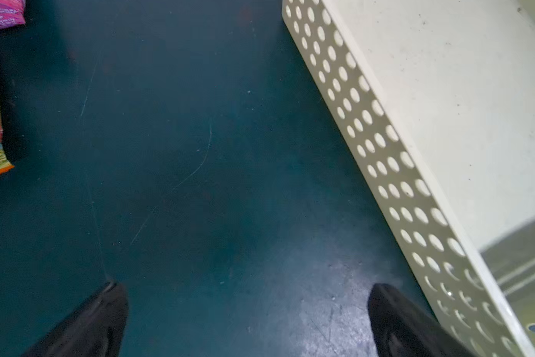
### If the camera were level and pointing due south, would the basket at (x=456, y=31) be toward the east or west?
West.

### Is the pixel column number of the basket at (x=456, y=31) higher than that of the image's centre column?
Yes.

